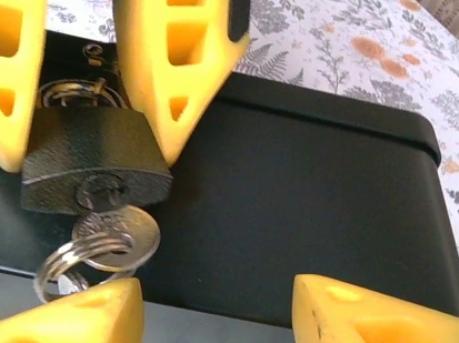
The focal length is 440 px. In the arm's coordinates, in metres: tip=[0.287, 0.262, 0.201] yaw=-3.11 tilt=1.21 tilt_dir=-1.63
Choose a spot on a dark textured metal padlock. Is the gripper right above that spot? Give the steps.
Dark textured metal padlock: pixel (95, 159)
Spot straight below the gripper: (209, 314)
Offset right in the image ≈ -0.029 m
Offset up in the image ≈ 0.021 m
Image right, in the arm's axes = (cos(yaw), sin(yaw)) = (cos(-3.11), sin(-3.11)) = (-1.000, -0.032)
Image up, in the arm's axes = (-sin(yaw), cos(yaw)) = (0.032, -1.000)
Move = offset right × image right + offset up × image up = -0.029 × (-1.000, -0.032) + 0.021 × (0.032, -1.000) = (0.030, -0.020) m
Target = tip + move = (0.287, 0.262) + (0.030, -0.020) = (0.317, 0.242) m
Length of the move = √(0.030² + (-0.020)²) = 0.036 m
Lined up (within 0.02 m)? 0.036 ≥ 0.02, so no
